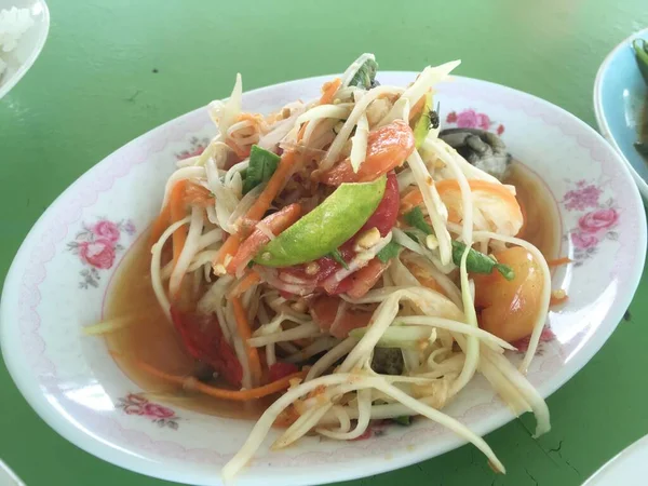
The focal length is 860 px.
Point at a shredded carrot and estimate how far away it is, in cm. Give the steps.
Location: (221, 391)
Edge pixels: (135, 363), (301, 376)
Apparent size = √((301 - 135)² + (376 - 363)²) = 167 px
Real size ≈ 5.9 cm
Distance from the camera = focal length · real size / apparent size = 860 · 5.9 / 167 = 30.4 cm
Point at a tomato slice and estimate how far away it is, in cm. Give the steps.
Location: (207, 343)
Edge pixels: (173, 306), (240, 386)
Apparent size = √((240 - 173)² + (386 - 306)²) = 104 px
Real size ≈ 4.0 cm
Distance from the camera = focal length · real size / apparent size = 860 · 4.0 / 104 = 33.1 cm
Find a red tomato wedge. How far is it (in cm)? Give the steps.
Location: (347, 248)
Edge pixels: (309, 284), (400, 197)
Apparent size = √((400 - 309)² + (284 - 197)²) = 126 px
Real size ≈ 4.4 cm
Distance from the camera = focal length · real size / apparent size = 860 · 4.4 / 126 = 30.0 cm
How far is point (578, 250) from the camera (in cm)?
31.4
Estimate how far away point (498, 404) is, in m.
0.269
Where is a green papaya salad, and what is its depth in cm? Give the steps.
Location: (350, 261)
Edge pixels: (162, 203), (544, 323)
Apparent size = √((544 - 162)² + (323 - 203)²) = 400 px
Real size ≈ 14.3 cm
Distance from the camera = focal length · real size / apparent size = 860 · 14.3 / 400 = 30.7 cm
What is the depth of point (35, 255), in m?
0.317
